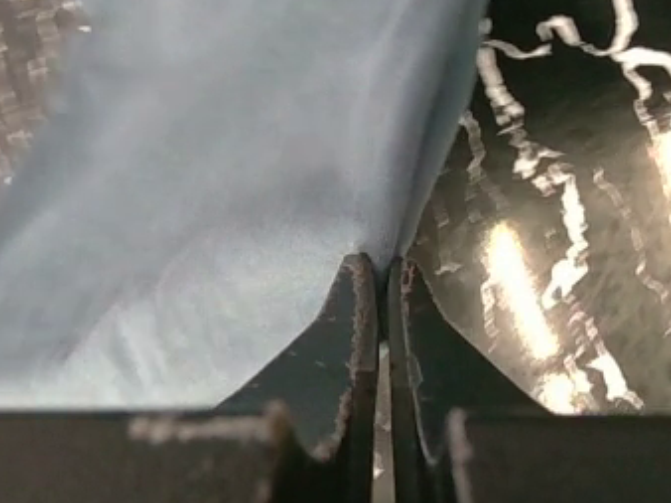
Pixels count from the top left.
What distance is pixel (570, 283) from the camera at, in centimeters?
Around 27.0cm

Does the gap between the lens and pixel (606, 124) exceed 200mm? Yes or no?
Yes

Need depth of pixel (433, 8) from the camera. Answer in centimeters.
Around 21.4cm

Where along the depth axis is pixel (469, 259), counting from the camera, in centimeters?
Around 29.7cm

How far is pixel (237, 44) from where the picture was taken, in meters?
Around 0.271m

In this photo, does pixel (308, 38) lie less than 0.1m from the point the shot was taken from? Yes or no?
No

